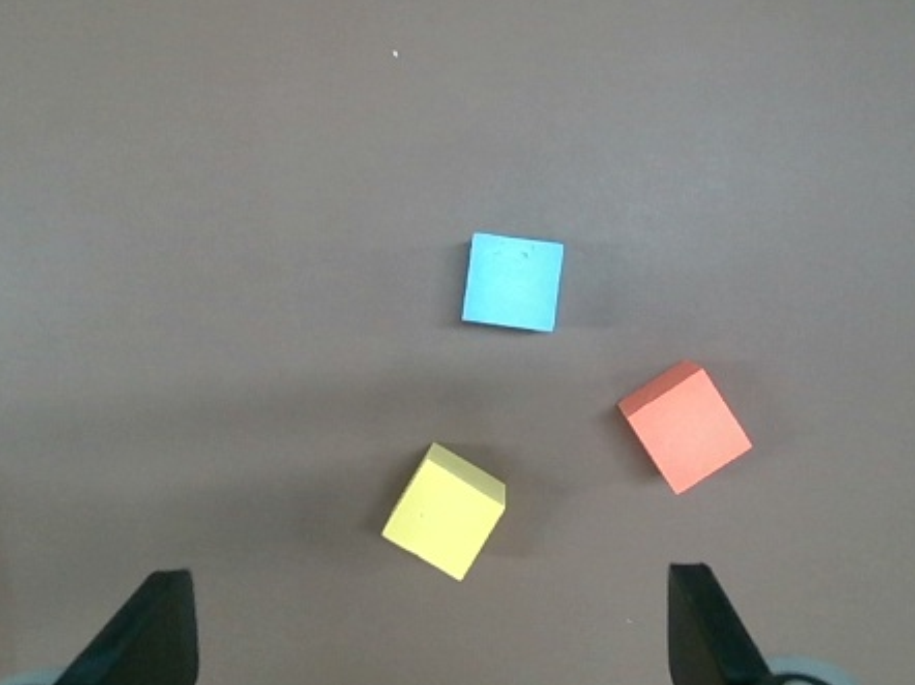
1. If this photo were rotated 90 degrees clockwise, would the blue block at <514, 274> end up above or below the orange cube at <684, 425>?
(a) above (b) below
a
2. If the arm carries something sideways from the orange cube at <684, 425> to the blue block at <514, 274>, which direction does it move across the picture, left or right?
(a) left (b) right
a
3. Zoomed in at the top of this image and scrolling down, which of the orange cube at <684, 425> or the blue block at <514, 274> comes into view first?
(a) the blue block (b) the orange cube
a
